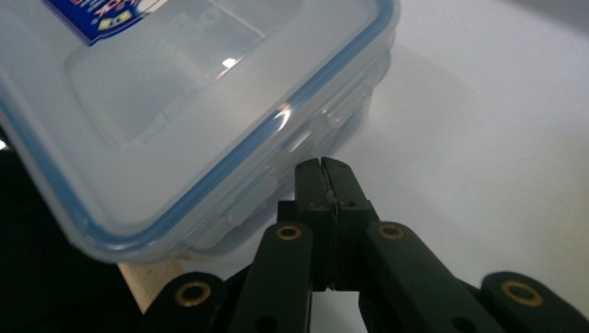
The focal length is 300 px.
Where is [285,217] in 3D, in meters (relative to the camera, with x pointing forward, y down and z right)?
(0.088, 0.015, -0.002)

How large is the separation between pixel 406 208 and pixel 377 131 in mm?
43

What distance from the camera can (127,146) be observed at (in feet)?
0.55

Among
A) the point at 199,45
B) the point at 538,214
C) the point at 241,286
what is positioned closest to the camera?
the point at 241,286

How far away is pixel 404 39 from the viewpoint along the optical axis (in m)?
0.18

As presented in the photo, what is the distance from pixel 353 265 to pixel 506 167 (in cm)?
10.9

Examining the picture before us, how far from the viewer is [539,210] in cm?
13.3

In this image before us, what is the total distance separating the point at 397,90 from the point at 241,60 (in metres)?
0.10

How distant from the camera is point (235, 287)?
61 millimetres

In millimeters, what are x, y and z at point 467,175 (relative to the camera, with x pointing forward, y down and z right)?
(143, 4, 82)

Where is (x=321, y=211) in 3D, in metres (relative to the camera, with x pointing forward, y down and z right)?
(0.078, 0.012, 0.007)

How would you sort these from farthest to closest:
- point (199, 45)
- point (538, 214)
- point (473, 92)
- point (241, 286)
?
point (199, 45) > point (473, 92) > point (538, 214) > point (241, 286)

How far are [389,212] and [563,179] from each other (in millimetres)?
80

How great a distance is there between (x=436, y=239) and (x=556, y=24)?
144 millimetres

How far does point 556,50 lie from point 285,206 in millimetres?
177

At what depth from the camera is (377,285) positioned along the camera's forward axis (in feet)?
0.20

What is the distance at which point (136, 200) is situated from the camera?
0.484 ft

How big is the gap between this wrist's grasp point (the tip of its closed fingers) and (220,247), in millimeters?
54

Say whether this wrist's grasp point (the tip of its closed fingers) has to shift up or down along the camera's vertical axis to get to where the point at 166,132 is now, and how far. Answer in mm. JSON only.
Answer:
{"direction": "up", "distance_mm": 26}

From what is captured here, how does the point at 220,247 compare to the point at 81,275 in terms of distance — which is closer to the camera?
the point at 220,247

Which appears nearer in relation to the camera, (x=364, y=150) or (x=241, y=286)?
(x=241, y=286)

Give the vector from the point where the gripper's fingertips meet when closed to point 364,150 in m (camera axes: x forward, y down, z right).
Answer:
(0.042, -0.015, 0.027)

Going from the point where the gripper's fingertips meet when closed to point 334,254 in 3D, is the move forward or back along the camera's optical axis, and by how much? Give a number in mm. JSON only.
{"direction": "back", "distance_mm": 34}

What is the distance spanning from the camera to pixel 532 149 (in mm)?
143

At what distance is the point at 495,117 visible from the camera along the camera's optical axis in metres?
0.15

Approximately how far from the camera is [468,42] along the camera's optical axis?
171mm
